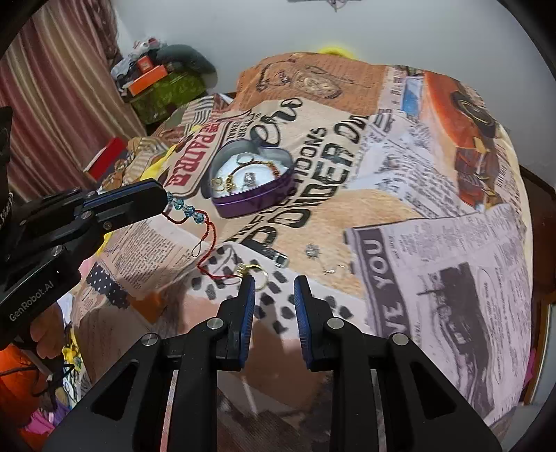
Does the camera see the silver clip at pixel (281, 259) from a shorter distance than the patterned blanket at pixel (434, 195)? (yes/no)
yes
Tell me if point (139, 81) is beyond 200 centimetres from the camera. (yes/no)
no
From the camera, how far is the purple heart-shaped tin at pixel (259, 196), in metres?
0.224 metres
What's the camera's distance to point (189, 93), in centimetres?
130.7 centimetres
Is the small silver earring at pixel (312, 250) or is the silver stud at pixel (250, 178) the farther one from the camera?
the silver stud
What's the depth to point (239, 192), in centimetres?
22.6 centimetres
